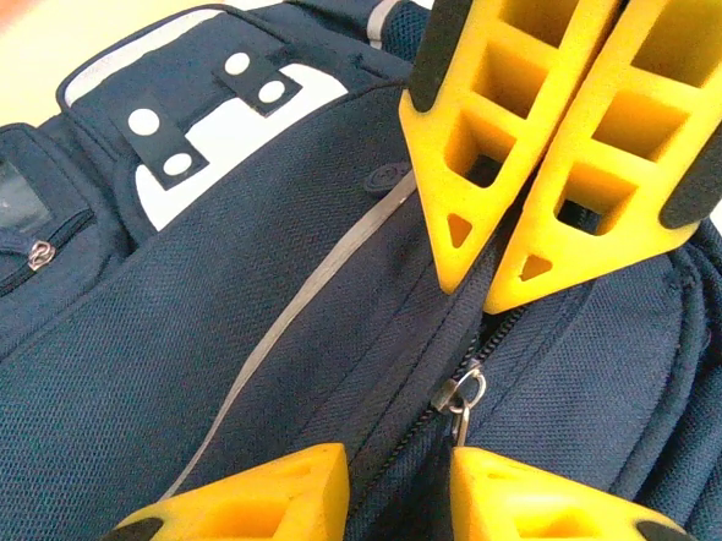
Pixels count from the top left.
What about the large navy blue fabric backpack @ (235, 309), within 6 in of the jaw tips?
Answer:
yes
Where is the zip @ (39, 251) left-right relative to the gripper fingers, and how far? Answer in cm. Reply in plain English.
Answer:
Relative to the jaws, the side-to-side position of the zip @ (39, 251) is 16.3 cm left.
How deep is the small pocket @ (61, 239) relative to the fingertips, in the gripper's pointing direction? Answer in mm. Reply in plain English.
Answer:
The remaining forward travel before the fingers are even with the small pocket @ (61, 239) is 143 mm.
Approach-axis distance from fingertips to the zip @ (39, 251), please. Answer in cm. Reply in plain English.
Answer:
The along-axis distance from the fingertips to the zip @ (39, 251) works out to 13.6 cm.
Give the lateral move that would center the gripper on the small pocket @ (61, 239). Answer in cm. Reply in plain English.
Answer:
The left/right gap between the gripper fingers and the small pocket @ (61, 239) measures 15.5 cm left.
